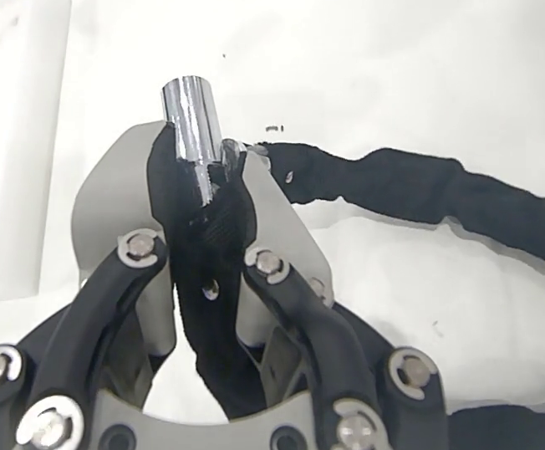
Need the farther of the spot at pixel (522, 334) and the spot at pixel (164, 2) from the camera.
the spot at pixel (164, 2)

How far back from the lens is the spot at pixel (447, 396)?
0.202 m

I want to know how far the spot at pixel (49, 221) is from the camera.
0.283 m

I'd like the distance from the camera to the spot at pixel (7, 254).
0.247 m

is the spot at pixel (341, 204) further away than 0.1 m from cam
yes

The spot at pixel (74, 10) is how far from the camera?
0.347 m

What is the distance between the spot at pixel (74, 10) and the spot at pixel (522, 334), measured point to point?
0.427 m

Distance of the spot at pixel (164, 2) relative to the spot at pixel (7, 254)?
0.241 m

